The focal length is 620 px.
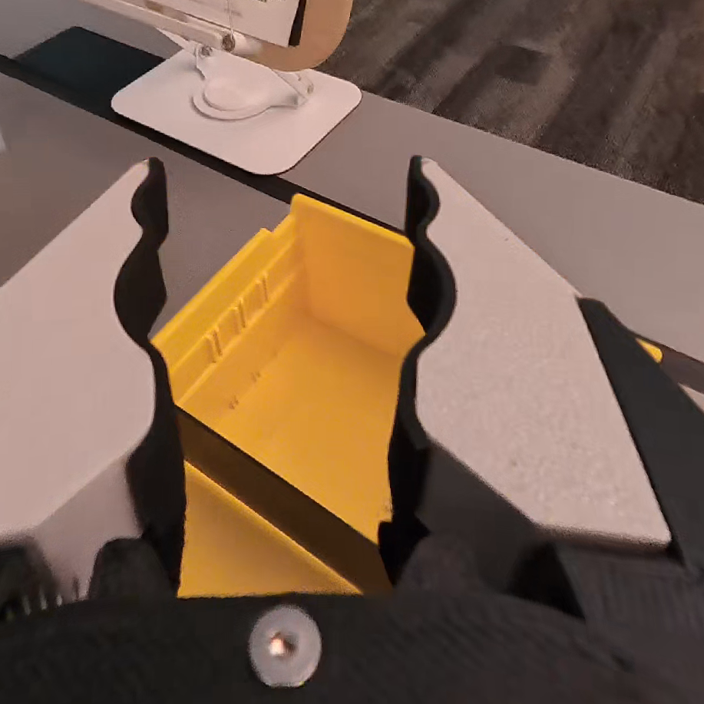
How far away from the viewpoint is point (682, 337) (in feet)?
1.468

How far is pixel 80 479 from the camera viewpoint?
0.070m

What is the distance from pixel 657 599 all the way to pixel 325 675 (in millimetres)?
32

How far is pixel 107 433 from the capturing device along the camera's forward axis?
0.074 m

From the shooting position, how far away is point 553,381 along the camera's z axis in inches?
3.34

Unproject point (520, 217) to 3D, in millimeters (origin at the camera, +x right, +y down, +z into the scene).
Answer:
(135, -114, 504)

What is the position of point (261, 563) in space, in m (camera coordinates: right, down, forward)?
(-0.051, 0.106, 0.359)

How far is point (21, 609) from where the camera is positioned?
6.5 centimetres

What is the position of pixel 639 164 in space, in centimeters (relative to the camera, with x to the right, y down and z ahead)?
(74.0, -50.1, 161.2)

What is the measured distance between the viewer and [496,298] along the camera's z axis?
0.096 meters

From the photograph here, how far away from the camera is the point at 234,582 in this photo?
0.354m

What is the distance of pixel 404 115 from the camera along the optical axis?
579 mm

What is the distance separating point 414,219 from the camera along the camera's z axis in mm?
131
